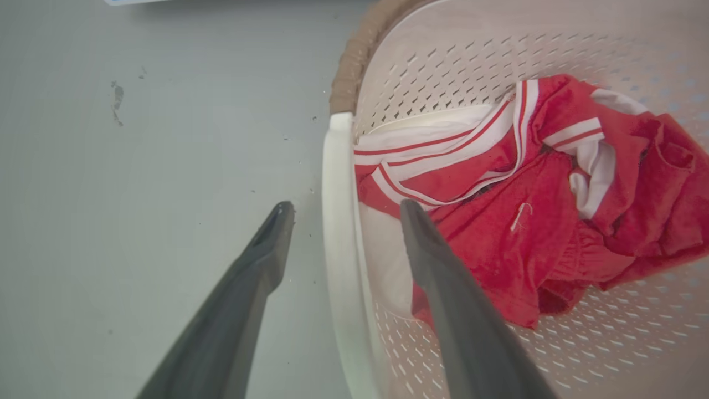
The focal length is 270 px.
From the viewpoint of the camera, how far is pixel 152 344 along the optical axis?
24.8 centimetres

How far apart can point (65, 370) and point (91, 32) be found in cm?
33.0

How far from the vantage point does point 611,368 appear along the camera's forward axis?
18.1 centimetres

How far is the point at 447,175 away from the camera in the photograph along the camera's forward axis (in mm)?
243

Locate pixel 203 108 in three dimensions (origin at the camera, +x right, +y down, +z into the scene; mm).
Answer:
(-146, -80, 262)

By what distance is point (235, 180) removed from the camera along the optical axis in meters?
0.263

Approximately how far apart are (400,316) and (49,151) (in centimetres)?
36.9

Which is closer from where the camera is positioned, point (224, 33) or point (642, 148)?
point (642, 148)

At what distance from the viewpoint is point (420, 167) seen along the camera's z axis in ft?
0.813

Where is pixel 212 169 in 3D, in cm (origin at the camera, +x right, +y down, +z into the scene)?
(-13.6, -2.1, 26.1)

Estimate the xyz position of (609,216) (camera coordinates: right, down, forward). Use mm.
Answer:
(190, 19, 197)

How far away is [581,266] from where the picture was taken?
0.689 feet

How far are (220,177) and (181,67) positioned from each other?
4.54 inches

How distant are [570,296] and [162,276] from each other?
37.9cm

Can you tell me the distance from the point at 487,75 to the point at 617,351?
0.779ft

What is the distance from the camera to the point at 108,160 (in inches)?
9.96

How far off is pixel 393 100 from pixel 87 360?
14.56 inches

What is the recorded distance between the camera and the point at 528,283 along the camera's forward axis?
220 millimetres

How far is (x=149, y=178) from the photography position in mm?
256
